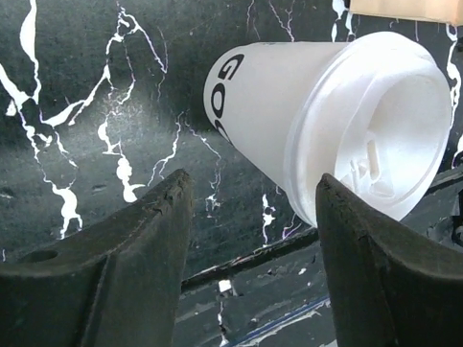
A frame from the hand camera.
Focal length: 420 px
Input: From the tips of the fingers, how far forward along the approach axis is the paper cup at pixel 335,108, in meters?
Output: Approx. 0.021 meters
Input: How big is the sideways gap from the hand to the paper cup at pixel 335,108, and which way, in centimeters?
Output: Right: 3.1 centimeters
